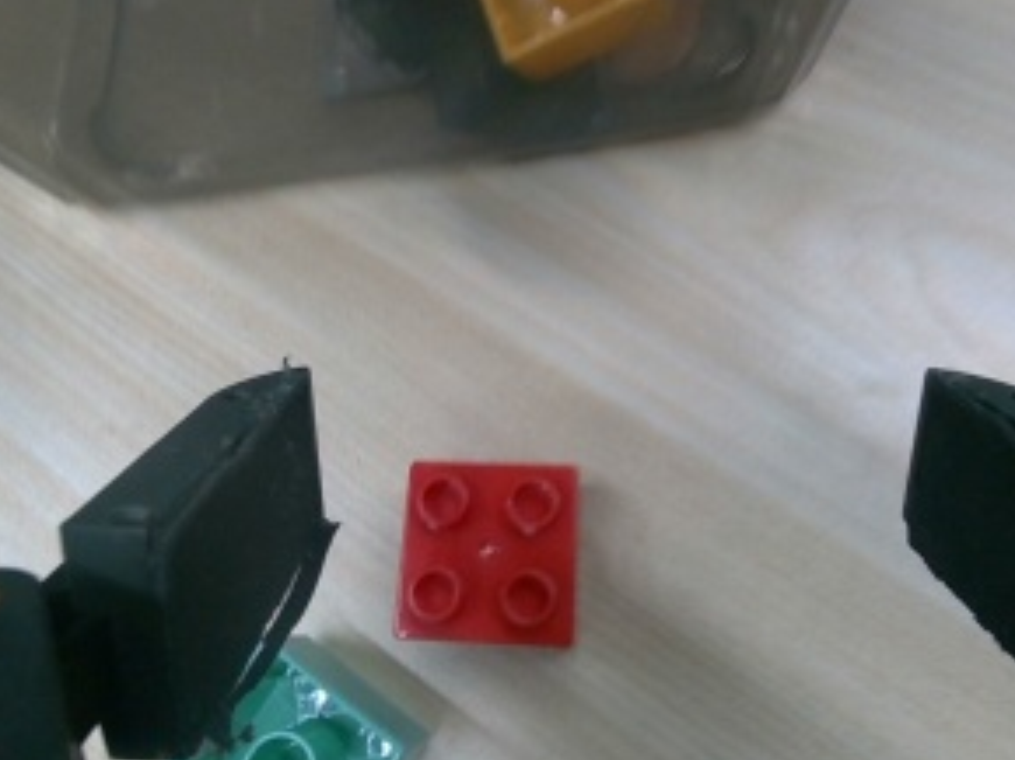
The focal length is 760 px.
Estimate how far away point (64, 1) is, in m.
0.13
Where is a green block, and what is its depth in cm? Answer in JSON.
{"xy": [316, 726], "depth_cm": 13.0}
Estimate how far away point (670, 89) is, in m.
0.19
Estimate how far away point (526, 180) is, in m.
0.18
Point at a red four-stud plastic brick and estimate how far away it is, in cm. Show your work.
Location: (491, 513)
Edges: (483, 642), (492, 464)
Size in the image = √((492 − 483)² + (642 − 464)²) = 178 px
Actual size ≈ 3.1 cm
Distance from the camera = focal length × actual size ÷ size in the image = 760 × 3.1 ÷ 178 = 13.2 cm
